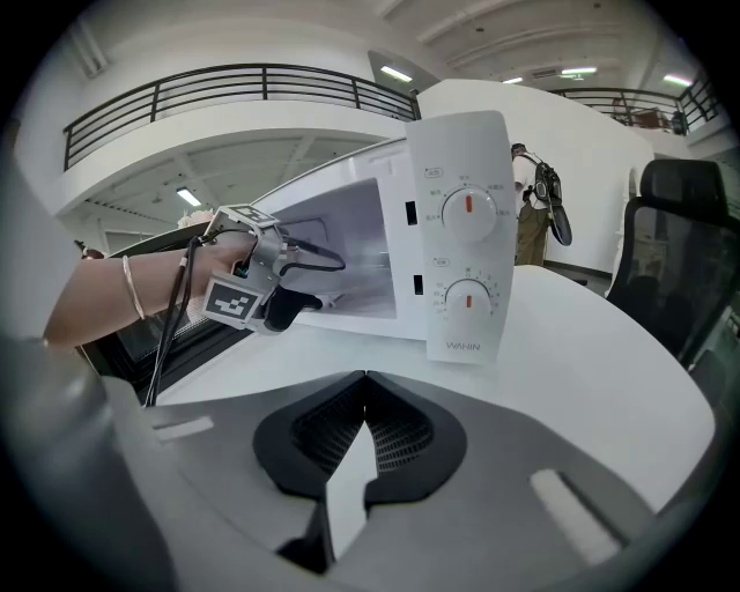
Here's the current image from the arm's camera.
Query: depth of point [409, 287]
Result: Approx. 19.2 centimetres.
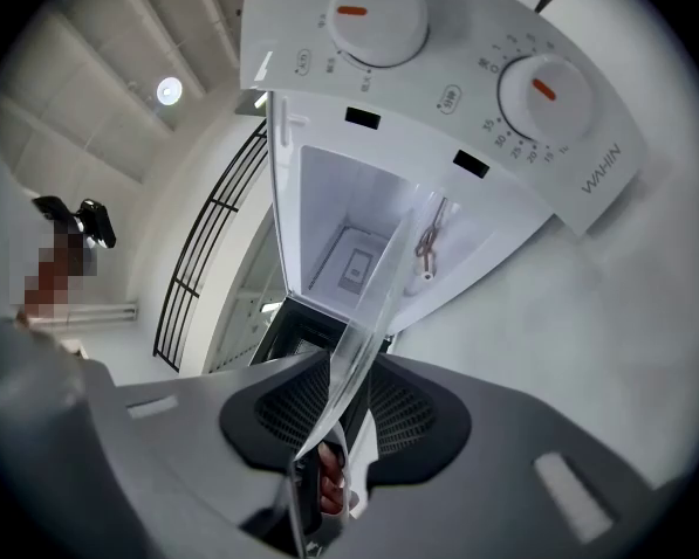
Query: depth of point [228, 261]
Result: Approx. 230.0 centimetres.
